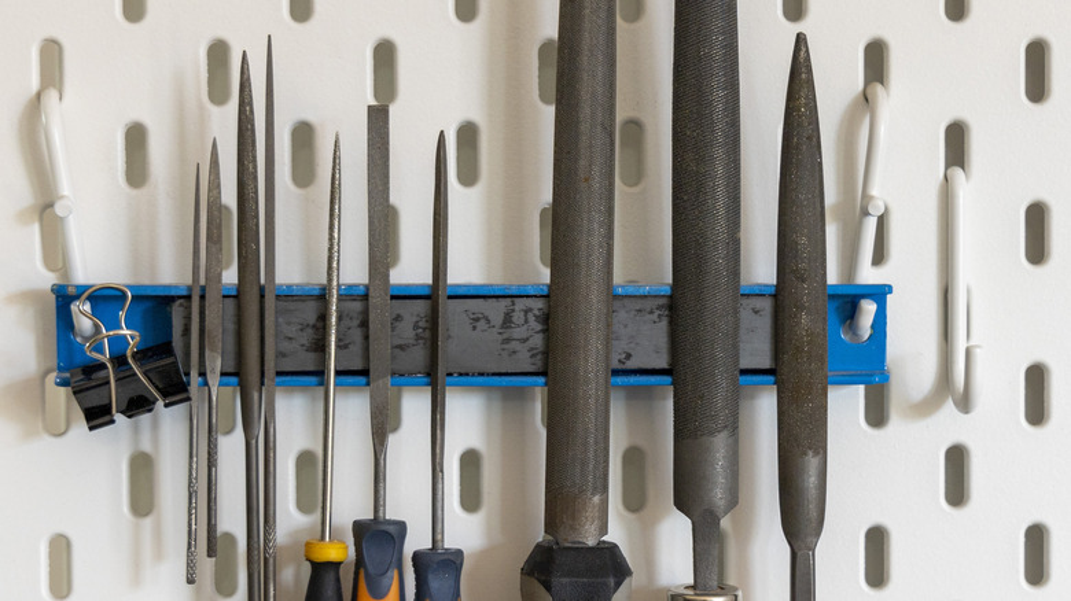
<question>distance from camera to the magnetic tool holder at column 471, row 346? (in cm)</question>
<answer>36.9 cm</answer>
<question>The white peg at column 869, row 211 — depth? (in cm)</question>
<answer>37.4 cm</answer>
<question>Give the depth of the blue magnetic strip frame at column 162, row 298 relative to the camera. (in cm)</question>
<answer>37.0 cm</answer>
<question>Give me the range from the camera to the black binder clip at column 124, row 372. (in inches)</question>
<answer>14.3 in</answer>
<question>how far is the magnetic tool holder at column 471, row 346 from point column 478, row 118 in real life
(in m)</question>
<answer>0.058 m</answer>
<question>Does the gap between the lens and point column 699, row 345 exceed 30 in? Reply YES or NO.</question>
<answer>NO</answer>
